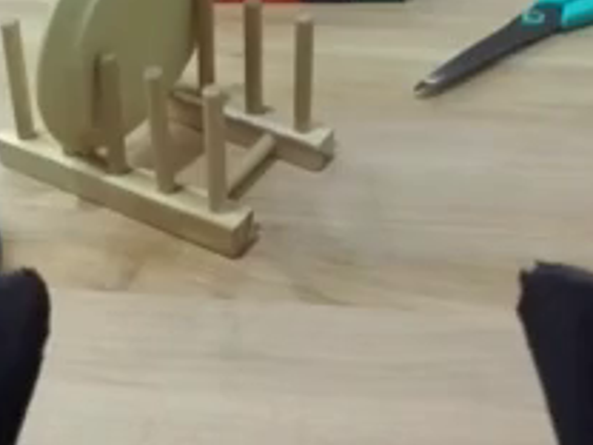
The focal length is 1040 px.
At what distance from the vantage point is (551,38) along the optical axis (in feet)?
1.81

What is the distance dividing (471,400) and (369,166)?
0.14 metres

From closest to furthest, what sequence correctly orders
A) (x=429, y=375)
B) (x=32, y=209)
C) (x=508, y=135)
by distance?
(x=429, y=375) < (x=32, y=209) < (x=508, y=135)

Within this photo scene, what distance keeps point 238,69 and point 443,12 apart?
0.12 meters

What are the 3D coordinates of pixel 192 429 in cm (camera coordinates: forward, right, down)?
(35.5, -3.6, 7.0)

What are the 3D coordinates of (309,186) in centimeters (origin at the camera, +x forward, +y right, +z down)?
(45.5, 0.5, -1.6)

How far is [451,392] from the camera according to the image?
0.37 meters

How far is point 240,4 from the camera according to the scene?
1.896 ft

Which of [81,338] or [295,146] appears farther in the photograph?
[295,146]

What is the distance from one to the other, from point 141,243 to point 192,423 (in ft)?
0.31

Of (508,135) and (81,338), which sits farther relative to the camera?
(508,135)

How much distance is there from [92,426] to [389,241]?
5.69 inches

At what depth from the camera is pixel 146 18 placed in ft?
1.38

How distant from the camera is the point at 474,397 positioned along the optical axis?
0.37 meters

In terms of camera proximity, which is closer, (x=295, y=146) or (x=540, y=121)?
(x=295, y=146)

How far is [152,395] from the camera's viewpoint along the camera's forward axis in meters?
0.37

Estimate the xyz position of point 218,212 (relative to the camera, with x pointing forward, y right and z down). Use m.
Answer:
(0.417, -0.031, -0.004)

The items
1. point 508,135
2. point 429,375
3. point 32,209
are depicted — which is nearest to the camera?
point 429,375

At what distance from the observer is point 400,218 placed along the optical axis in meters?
0.44

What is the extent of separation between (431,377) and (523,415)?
0.03 m

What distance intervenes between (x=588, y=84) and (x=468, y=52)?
0.200 ft

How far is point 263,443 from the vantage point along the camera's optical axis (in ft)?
1.15

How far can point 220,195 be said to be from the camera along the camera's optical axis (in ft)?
1.36
